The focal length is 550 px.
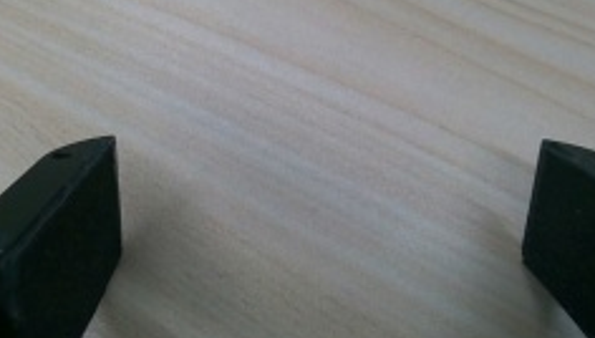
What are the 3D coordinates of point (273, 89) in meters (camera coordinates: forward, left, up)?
(0.121, 0.005, 0.018)

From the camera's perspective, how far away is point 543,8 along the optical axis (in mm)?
134

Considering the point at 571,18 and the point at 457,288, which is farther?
the point at 571,18

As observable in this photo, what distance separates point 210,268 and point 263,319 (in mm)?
13

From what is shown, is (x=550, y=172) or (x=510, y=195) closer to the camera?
(x=550, y=172)

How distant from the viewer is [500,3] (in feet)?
0.442

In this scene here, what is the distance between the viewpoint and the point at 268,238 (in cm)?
10.6

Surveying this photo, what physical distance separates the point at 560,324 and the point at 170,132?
3.26 inches

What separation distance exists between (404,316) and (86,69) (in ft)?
0.279

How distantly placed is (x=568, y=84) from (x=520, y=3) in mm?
25

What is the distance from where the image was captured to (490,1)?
135mm

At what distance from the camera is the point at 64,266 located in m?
0.068

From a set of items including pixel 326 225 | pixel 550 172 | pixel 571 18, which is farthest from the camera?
pixel 571 18

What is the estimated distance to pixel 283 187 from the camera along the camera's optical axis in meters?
0.111

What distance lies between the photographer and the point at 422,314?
0.333ft

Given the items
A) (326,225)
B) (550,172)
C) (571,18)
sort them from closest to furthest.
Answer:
1. (550,172)
2. (326,225)
3. (571,18)

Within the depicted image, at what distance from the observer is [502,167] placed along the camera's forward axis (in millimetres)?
115

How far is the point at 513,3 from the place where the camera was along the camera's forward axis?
0.135 m

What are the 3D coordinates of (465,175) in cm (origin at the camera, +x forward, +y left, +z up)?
(11.4, -3.4, -0.1)

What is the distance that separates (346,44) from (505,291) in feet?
0.204

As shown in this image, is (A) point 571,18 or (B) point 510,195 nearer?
(B) point 510,195

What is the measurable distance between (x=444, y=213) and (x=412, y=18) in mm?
49

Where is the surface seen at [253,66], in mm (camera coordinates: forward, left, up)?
(123, 10, 23)
